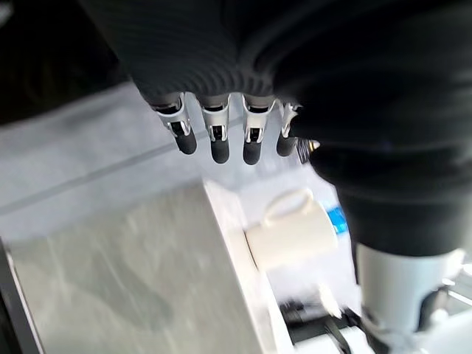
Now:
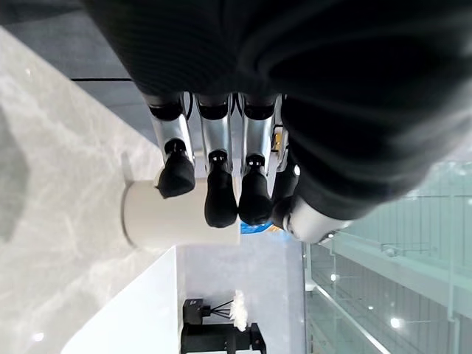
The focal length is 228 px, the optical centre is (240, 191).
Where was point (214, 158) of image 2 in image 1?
moved
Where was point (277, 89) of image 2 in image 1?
on the gripper
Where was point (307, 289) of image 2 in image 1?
hidden
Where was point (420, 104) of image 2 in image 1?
on the gripper
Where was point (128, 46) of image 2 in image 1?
on the gripper
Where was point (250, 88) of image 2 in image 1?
on the gripper
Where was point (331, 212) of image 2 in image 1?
on the gripper
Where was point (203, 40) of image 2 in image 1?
on the gripper
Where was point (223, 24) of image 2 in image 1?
on the gripper
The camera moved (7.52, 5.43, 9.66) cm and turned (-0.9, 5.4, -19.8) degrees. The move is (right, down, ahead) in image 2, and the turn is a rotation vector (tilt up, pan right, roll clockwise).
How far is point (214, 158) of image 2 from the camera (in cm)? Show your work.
Same point in image 1: it moved, so can't triangulate
Depth ≈ 14.4 cm
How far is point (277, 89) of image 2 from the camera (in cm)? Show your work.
Same point in image 1: it moves with the camera, so can't triangulate
Depth ≈ 6.2 cm
